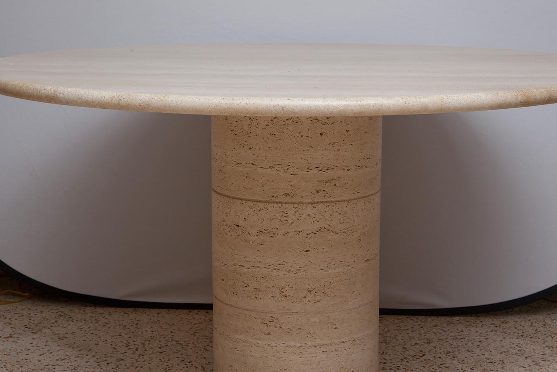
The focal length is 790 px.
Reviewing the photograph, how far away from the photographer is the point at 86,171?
9.85 ft

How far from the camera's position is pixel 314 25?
2879mm

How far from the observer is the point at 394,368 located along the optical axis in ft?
8.07

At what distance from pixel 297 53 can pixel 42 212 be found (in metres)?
1.29

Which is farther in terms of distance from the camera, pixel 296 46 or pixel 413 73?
pixel 296 46

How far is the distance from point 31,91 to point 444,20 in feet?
5.76

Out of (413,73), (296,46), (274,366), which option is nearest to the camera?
(413,73)

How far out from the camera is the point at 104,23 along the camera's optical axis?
2.89 meters

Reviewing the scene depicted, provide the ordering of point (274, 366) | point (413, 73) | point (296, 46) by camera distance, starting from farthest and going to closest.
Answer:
1. point (296, 46)
2. point (274, 366)
3. point (413, 73)

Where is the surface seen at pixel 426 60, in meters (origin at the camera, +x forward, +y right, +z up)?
(2.10, 0.39, 0.33)

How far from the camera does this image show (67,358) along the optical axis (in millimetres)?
2567

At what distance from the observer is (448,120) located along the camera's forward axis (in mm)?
2888

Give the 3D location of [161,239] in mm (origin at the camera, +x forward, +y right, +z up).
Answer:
(3030, -446, -204)

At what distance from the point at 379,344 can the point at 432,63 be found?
1059 millimetres

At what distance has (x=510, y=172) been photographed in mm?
2877

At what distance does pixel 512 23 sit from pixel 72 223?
179 cm

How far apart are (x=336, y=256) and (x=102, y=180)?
1.27 meters

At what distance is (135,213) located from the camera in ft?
9.90

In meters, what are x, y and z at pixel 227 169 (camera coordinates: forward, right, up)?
(2.07, -0.13, 0.04)

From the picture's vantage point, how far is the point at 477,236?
2.93 metres

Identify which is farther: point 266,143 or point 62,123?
point 62,123

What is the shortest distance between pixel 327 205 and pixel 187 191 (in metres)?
1.08

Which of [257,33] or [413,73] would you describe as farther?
[257,33]
